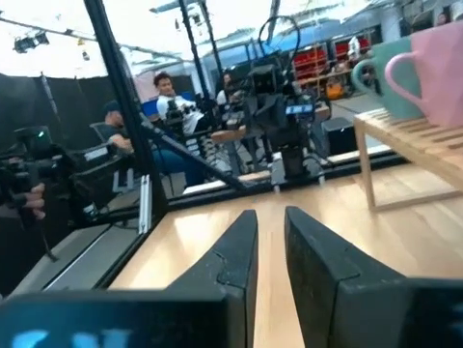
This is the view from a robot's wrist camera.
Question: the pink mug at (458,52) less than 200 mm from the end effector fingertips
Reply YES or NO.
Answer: NO

